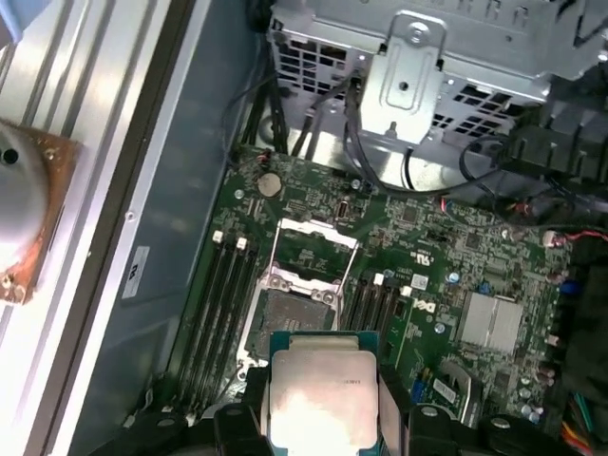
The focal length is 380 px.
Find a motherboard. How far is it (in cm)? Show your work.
Pixel: (307, 251)
Edges: (196, 270), (546, 368)
Apparent span = √((546 - 196)² + (368 - 270)²) = 363 px
Actual span ≈ 30.4 cm
Depth = focal length · actual span / apparent span = 380 · 30.4 / 363 = 31.8 cm
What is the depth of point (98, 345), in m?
0.17
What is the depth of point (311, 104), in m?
0.35
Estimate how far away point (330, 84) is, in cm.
31.2
